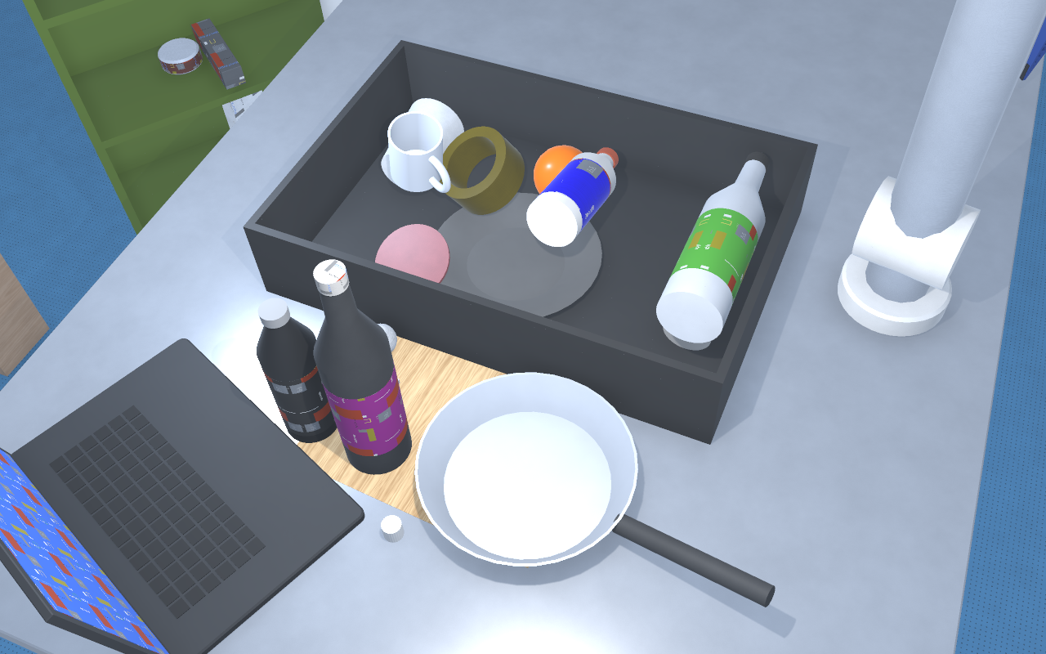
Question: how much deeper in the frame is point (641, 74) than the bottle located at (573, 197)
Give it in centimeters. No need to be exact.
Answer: 38 cm

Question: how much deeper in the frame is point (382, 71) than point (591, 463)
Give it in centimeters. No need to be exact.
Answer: 27 cm

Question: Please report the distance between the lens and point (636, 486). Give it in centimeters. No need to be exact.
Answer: 111 cm

